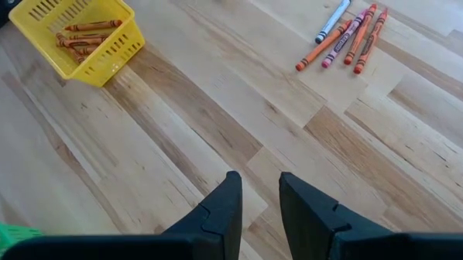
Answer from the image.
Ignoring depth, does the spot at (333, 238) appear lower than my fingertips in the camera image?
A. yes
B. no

A.

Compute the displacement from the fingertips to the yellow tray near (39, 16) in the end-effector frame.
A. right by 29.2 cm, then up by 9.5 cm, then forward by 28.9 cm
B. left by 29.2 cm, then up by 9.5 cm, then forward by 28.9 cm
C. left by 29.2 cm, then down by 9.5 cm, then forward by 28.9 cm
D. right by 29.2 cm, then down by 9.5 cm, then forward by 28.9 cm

B.

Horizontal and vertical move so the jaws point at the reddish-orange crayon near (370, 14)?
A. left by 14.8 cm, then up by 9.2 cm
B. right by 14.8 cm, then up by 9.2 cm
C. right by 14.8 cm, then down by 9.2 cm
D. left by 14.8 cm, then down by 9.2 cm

B.

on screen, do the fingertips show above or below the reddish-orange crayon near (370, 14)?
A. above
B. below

B.

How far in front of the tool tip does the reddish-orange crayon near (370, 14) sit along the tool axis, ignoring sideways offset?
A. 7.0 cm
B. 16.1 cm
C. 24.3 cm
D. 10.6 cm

C.

